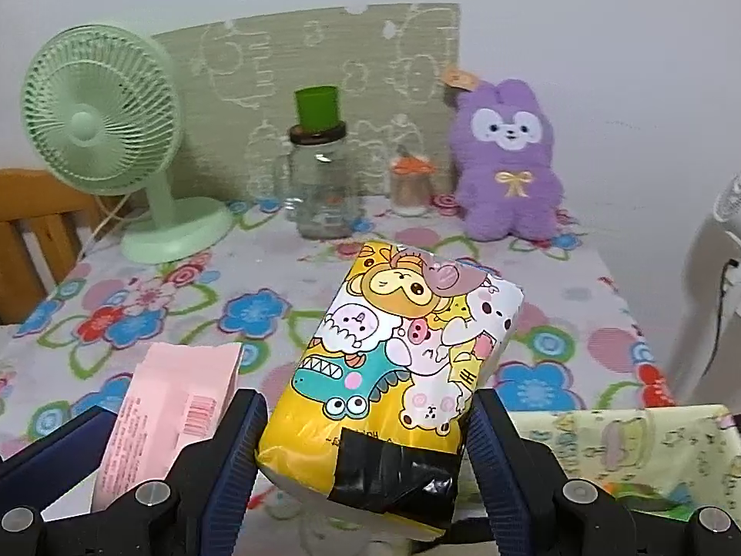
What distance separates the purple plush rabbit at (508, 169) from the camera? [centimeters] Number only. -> 54.2
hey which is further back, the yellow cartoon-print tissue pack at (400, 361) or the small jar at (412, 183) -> small jar
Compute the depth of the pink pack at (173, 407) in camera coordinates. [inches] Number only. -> 5.3
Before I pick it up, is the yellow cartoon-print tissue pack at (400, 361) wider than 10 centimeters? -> no
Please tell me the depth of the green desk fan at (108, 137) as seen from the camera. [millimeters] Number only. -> 452
